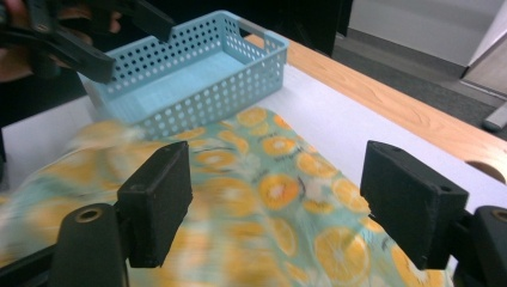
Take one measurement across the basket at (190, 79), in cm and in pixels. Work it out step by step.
Real size ≈ 29.2 cm
Edges: (99, 110), (284, 39)
Size in the image = √((284 - 99)² + (110 - 39)²) = 198 px
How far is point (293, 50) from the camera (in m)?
0.578
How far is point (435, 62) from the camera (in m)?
1.431
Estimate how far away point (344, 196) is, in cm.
27.5
